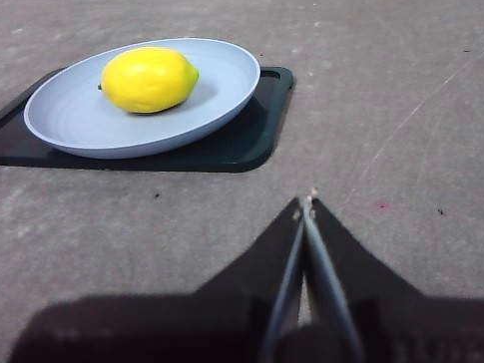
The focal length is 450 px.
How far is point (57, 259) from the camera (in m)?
0.282
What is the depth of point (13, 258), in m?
0.285
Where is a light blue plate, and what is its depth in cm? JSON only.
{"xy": [67, 119], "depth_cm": 39.8}
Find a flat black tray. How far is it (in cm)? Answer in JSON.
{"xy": [247, 140], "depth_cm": 36.8}
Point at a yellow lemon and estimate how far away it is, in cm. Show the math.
Position in the image: (149, 78)
Edge pixels: (149, 46), (149, 113)
Span in pixels = 113 - 46 = 67 px
Actual span: about 5.8 cm
Depth = focal length * actual span / span in pixels = 450 * 5.8 / 67 = 39.0 cm
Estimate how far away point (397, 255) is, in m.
0.267
